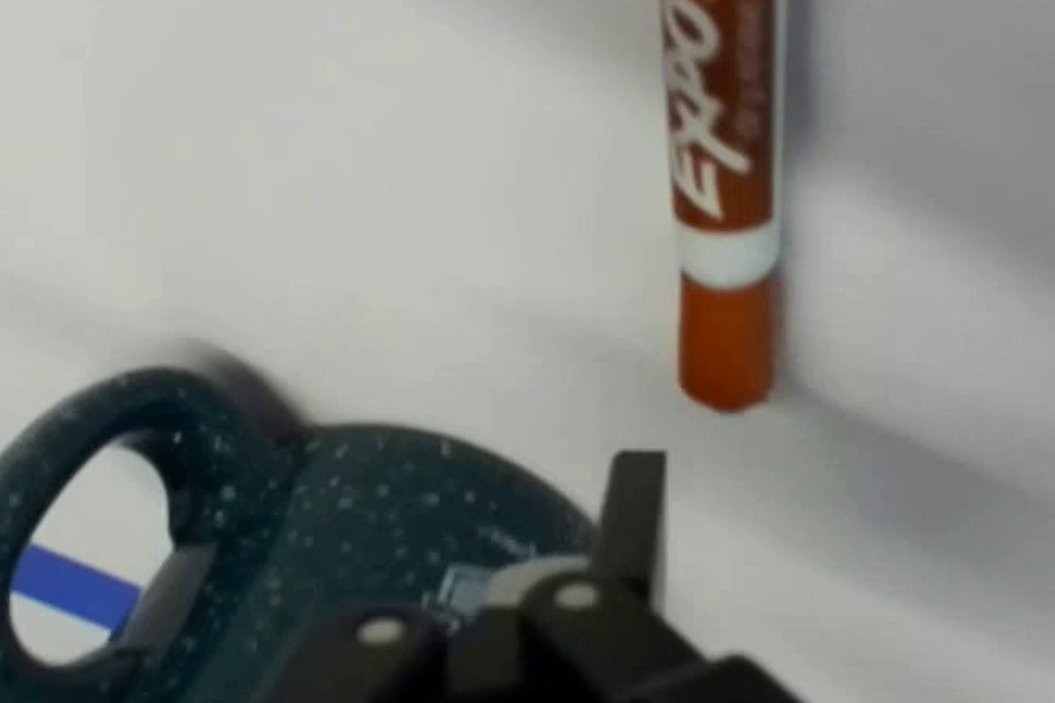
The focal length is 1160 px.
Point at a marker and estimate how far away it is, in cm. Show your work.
Location: (724, 75)
Edges: (666, 109), (780, 109)
Size in pixels = 780 - 666 = 114 px
True size ≈ 1.6 cm
Distance from the camera = focal length × true size / size in pixels = 1160 × 1.6 / 114 = 16.3 cm
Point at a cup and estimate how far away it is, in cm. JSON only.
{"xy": [393, 518], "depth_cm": 20.7}
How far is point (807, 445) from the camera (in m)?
0.217
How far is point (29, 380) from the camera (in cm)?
24.1
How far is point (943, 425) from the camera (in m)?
0.209
